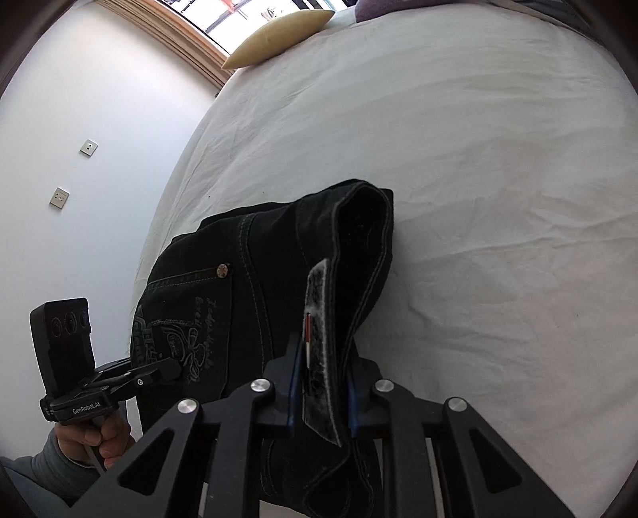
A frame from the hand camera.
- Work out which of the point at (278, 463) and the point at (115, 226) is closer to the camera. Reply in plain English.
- Comparing how far the point at (278, 463) and the point at (115, 226) are from the camera, the nearer is the point at (278, 463).
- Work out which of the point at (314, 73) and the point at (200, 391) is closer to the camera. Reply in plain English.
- Comparing how far the point at (314, 73) and the point at (200, 391) are from the camera, the nearer is the point at (200, 391).
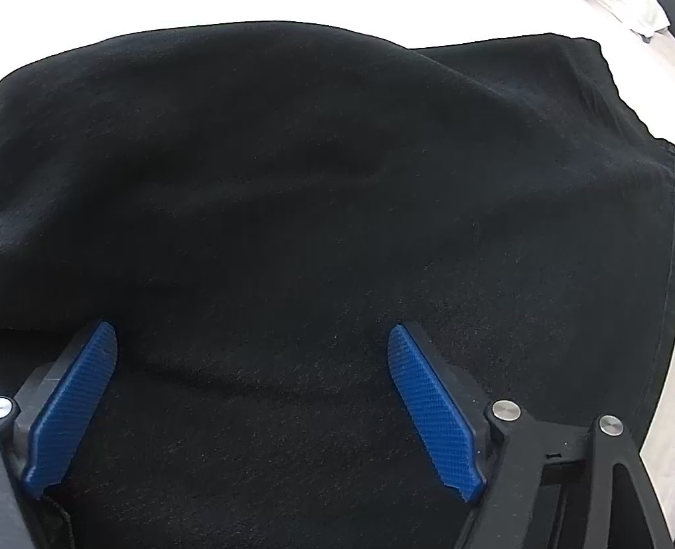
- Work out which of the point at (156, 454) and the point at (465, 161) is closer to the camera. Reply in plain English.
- Comparing how far the point at (156, 454) and the point at (465, 161) are from the camera, the nearer is the point at (156, 454).
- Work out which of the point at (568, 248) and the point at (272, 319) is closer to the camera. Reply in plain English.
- Comparing how far the point at (568, 248) and the point at (272, 319) are from the camera, the nearer is the point at (272, 319).
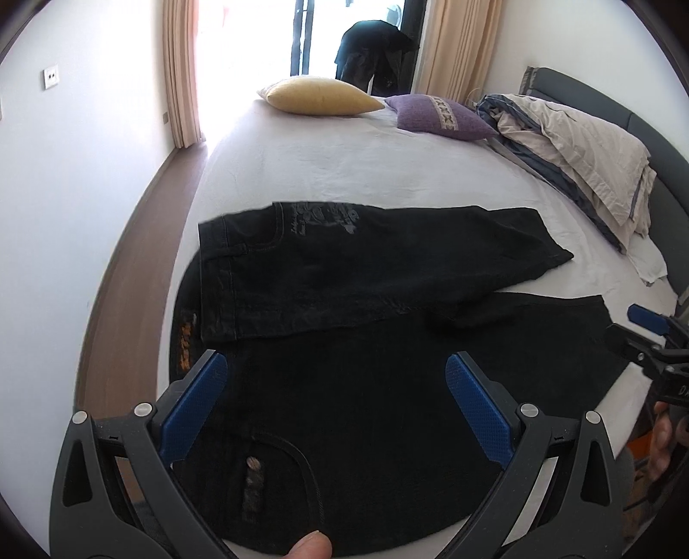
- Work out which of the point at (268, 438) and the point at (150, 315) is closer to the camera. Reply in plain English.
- Comparing how far the point at (268, 438) and the point at (150, 315) are from the camera, the nearer is the point at (268, 438).
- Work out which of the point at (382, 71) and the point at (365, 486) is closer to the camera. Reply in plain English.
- Comparing how far the point at (382, 71) and the point at (365, 486) are from the camera, the nearer is the point at (365, 486).
